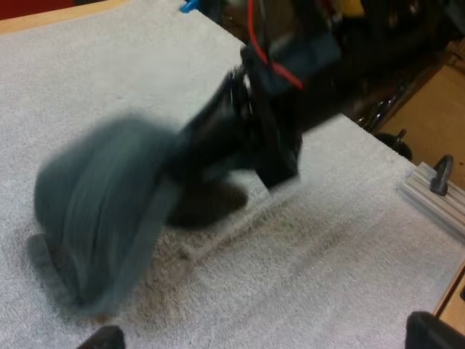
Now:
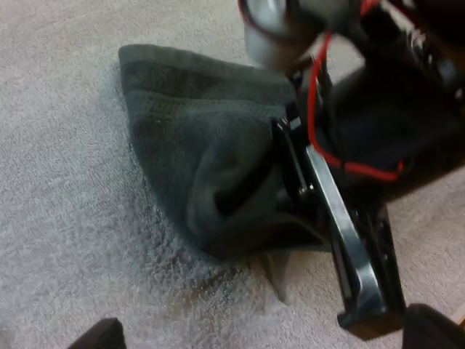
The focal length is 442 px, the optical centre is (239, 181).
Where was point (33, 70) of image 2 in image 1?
out of view
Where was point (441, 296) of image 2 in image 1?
out of view
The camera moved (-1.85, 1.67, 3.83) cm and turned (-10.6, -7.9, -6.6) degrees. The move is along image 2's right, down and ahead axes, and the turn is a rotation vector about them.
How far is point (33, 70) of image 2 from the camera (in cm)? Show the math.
Same point in image 1: out of view, so can't triangulate
Depth by eye ≈ 29.9 cm
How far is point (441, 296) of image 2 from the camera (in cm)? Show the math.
Same point in image 1: out of view, so can't triangulate
Depth by eye ≈ 34.1 cm
